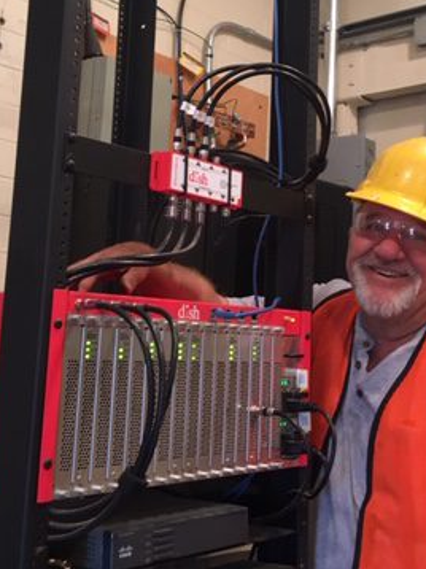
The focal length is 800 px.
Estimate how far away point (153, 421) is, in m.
1.009
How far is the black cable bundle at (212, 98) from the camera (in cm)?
136.3
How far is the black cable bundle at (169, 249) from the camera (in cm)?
112.0
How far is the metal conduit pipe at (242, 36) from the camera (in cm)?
352.7
